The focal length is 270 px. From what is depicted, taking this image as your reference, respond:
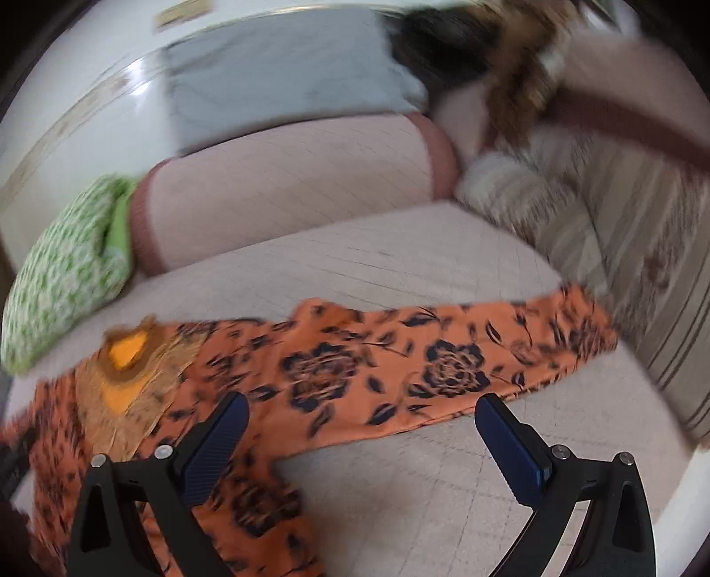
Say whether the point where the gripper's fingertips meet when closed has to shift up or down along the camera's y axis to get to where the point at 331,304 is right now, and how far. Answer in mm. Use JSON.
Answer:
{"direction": "up", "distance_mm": 45}

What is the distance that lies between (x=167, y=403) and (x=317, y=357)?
0.170m

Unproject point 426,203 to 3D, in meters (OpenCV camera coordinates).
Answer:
(0.148, -0.242, 0.565)

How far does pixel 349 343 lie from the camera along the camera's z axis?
0.286 m

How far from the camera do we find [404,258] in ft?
1.318

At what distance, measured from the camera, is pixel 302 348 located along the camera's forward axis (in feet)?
0.916

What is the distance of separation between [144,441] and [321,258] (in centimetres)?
35.3

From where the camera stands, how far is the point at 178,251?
1.656 ft

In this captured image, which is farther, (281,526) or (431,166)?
(431,166)

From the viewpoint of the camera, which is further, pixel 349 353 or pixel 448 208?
pixel 448 208

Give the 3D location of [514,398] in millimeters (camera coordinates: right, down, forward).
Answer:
(147, 82, 223)

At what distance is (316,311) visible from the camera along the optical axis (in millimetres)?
302

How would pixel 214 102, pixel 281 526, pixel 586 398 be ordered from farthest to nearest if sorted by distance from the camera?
pixel 214 102 > pixel 586 398 > pixel 281 526

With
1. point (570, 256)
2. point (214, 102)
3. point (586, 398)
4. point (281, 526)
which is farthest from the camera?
point (214, 102)

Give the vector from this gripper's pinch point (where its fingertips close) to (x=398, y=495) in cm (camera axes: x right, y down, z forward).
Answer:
(2.9, 10.4, 4.6)

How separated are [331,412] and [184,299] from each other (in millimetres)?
321

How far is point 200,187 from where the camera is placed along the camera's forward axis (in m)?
0.469

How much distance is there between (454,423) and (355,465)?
0.301ft

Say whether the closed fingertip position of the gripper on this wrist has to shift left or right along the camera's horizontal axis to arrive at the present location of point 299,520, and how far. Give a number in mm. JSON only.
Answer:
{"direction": "left", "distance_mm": 45}

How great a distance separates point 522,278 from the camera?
34.7cm

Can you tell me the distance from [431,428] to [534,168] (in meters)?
0.537

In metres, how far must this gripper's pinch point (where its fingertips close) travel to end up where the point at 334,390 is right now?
0.125

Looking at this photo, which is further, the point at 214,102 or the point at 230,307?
the point at 214,102

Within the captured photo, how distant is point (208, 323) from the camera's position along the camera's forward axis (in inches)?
12.31

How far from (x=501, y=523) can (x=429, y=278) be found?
30.1 cm

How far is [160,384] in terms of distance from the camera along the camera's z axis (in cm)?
23.6

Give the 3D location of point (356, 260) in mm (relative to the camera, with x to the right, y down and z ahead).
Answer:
(-4, -77, 407)
